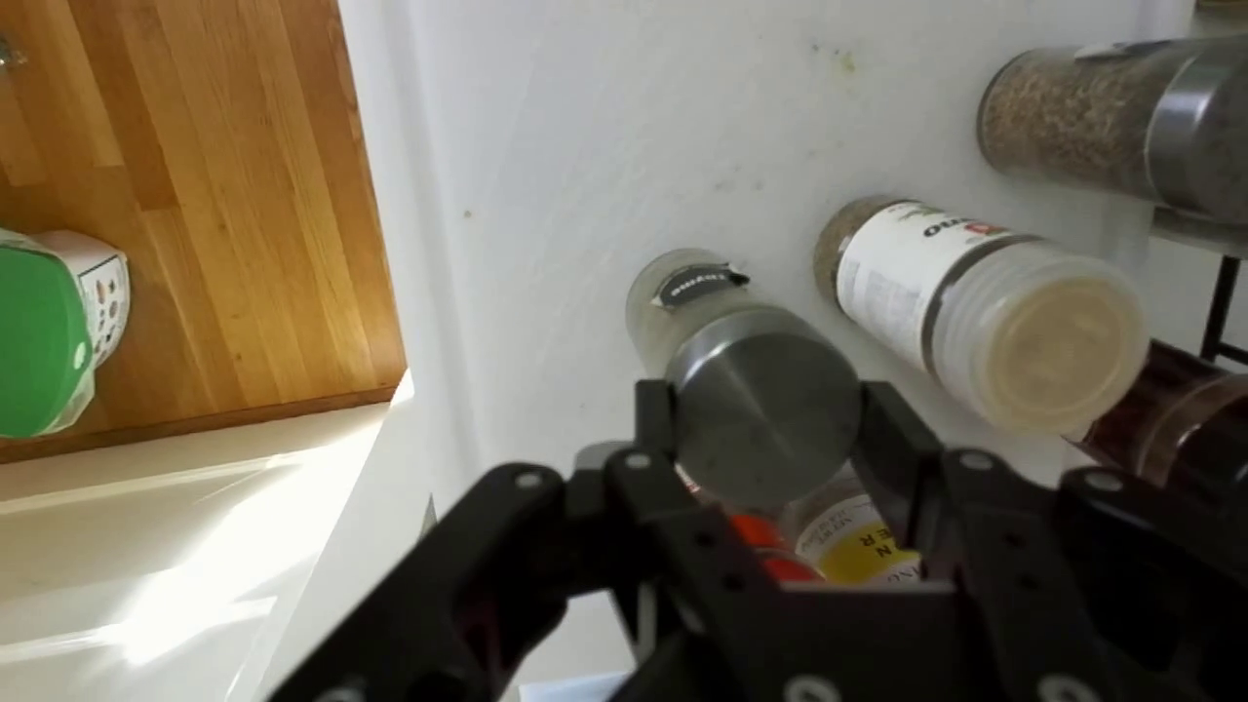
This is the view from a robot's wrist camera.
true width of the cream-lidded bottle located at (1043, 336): 0.044 m
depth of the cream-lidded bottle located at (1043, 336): 0.163 m
